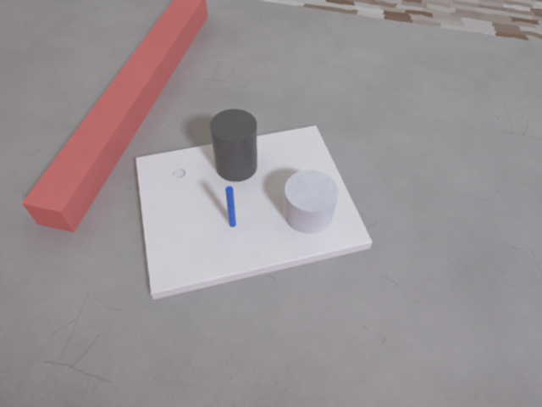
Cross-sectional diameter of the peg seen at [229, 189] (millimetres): 5
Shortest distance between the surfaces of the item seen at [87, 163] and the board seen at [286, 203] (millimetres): 16
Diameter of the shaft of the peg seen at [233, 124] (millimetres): 31
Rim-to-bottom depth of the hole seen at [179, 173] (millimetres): 3
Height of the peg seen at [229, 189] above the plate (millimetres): 37
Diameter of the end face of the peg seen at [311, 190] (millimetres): 34
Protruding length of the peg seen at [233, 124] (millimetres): 41
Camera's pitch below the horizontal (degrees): 53
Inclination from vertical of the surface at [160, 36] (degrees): 90
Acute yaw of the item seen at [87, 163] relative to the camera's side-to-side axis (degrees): 76
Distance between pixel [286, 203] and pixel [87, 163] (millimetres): 141
